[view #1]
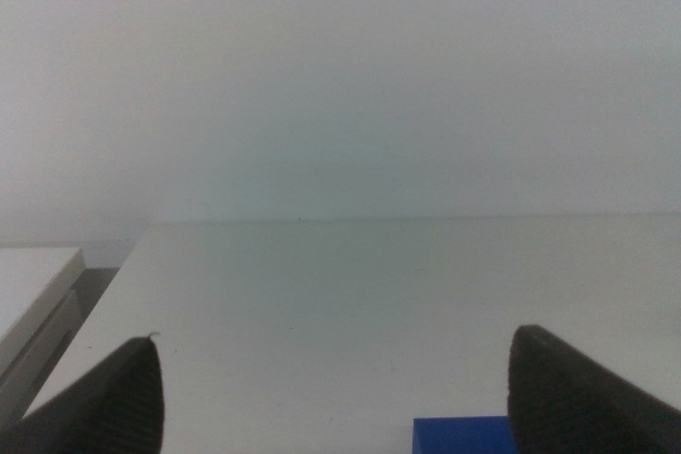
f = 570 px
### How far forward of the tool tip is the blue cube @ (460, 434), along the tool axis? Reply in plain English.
About 0.141 m along the axis.

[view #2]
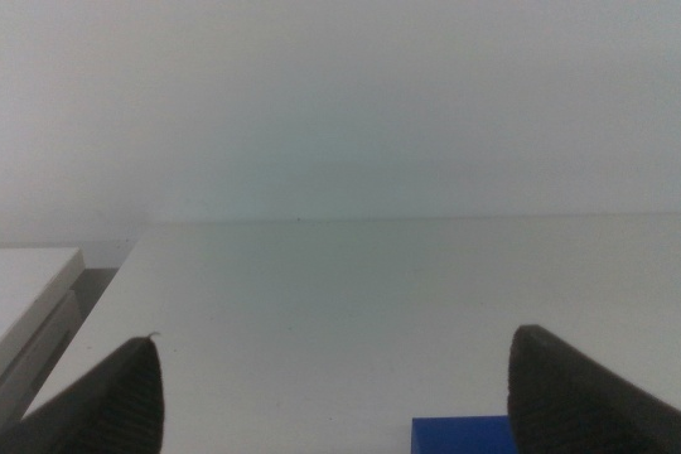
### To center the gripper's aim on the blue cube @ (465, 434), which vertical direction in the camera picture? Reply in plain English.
Should be down.

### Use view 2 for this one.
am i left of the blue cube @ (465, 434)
yes

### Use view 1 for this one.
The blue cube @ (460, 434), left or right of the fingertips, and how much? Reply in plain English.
Maybe 0.072 m to the right.

